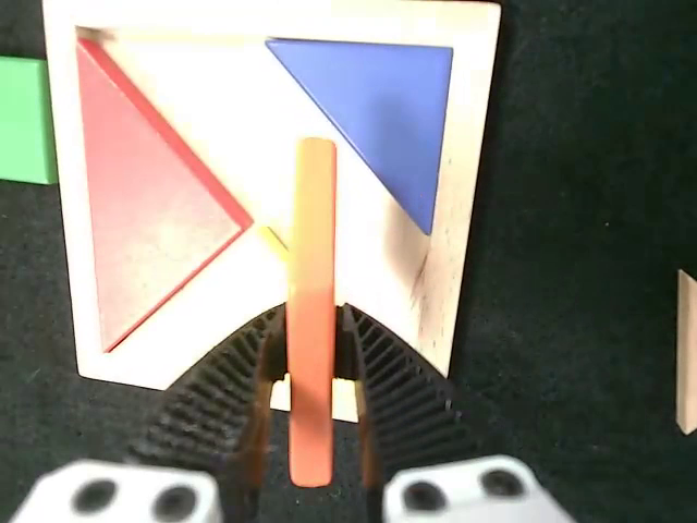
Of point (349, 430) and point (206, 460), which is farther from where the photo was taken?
point (349, 430)

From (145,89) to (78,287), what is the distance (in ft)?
0.228

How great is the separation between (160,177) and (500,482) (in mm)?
126

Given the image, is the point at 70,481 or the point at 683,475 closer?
the point at 70,481

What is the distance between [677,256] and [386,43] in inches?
3.96

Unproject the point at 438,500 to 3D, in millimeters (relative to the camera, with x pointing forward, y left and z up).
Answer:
(75, -14, -37)

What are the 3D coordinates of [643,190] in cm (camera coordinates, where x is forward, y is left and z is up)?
(13.6, -8.2, 1.7)

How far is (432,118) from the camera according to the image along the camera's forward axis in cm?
13.6

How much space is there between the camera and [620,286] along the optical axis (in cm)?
14.4

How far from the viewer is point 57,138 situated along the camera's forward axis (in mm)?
148

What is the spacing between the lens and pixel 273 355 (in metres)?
0.113

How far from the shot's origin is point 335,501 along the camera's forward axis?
183 mm

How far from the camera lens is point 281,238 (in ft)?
0.511

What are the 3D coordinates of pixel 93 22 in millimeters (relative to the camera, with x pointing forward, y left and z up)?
(138, 69, 64)

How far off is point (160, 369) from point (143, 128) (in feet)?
0.270

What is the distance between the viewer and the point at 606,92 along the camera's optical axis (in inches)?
5.14

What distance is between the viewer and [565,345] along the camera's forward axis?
0.499 feet

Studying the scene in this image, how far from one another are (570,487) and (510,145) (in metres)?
0.116

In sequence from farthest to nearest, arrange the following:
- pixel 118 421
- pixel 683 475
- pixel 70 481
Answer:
pixel 118 421 > pixel 683 475 > pixel 70 481

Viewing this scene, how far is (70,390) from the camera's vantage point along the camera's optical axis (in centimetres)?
18.7

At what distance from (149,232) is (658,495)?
0.187 metres

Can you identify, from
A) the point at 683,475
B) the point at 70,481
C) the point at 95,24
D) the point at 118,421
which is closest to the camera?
the point at 70,481
